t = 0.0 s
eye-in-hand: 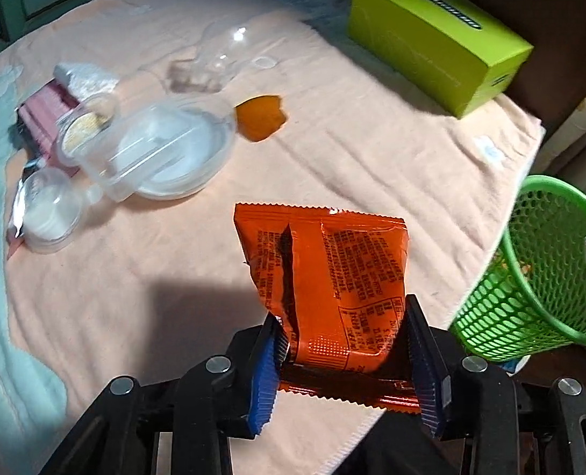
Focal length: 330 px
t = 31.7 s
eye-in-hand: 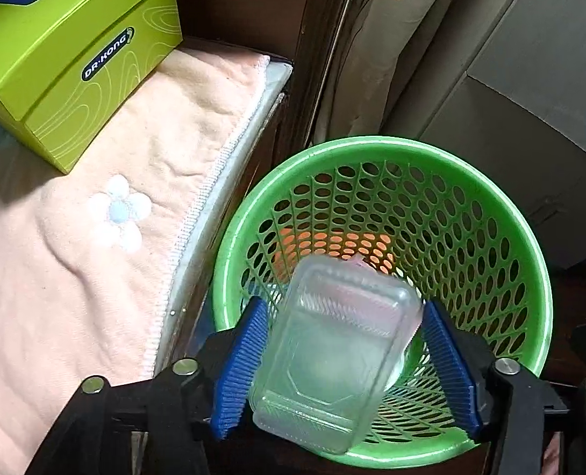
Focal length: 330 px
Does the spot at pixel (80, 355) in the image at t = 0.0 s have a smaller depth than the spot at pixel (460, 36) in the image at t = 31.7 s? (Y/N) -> Y
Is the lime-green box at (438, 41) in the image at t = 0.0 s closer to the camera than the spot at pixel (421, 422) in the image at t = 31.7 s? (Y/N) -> N
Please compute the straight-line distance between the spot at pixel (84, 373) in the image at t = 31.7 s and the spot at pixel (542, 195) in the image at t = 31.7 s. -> 77.3 centimeters
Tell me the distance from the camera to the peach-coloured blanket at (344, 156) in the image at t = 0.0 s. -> 28.0 centimeters
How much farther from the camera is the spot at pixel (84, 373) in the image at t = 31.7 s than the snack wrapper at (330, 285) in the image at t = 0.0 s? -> 2.4 centimeters
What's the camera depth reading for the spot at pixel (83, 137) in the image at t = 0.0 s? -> 23.3 centimeters
